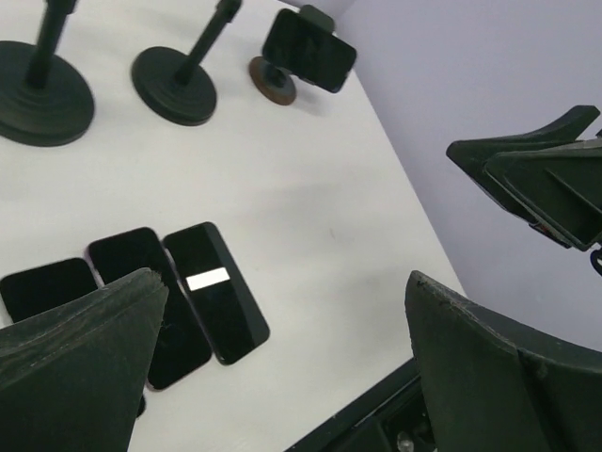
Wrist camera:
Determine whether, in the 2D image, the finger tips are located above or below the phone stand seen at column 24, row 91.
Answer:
below
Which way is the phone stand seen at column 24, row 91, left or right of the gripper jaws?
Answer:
left
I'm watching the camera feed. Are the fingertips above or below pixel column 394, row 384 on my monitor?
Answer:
above
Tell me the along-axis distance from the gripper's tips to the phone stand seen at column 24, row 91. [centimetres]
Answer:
25.2
